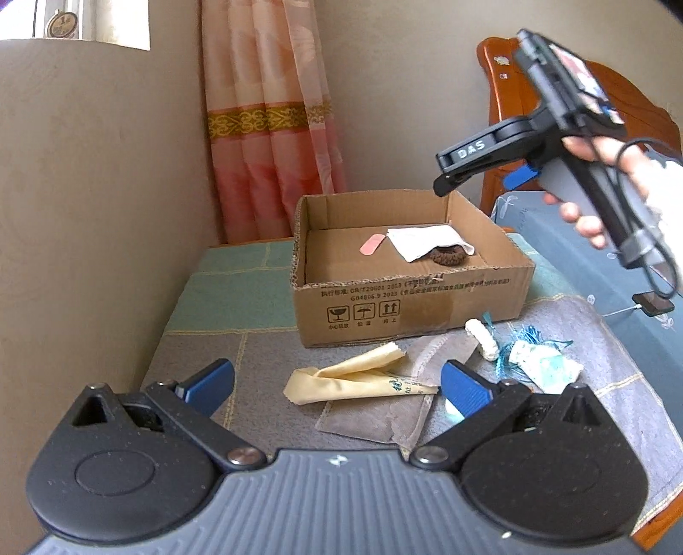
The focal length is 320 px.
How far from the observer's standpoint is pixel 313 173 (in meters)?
0.73

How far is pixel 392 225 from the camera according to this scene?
0.51 meters

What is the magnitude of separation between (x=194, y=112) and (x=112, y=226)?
15.80 inches

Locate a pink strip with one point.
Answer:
(372, 244)

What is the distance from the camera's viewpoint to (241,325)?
35.0 cm

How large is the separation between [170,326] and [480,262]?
40.7 cm

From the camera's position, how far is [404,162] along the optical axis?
1118 millimetres

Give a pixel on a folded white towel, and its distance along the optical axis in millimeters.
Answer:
[427,241], 439 millimeters

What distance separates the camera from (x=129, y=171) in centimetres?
31.1

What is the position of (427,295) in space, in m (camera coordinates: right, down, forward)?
(0.084, 0.008, 0.291)

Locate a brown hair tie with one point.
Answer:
[448, 256]

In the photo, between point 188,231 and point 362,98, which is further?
point 362,98

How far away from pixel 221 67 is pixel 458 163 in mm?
617

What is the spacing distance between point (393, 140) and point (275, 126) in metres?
0.57

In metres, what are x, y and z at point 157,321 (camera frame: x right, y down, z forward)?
(-0.234, 0.044, 0.362)

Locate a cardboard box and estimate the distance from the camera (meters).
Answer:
(410, 299), 0.291 meters

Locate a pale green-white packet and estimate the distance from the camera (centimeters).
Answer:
(544, 365), 24.8 centimeters

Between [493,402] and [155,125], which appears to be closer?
[493,402]

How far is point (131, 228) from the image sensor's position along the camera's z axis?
0.32m

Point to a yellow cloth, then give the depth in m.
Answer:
(354, 378), 0.253 m

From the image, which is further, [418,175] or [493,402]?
[418,175]

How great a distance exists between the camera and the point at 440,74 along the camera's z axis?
0.93m

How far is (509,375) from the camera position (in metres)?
0.27
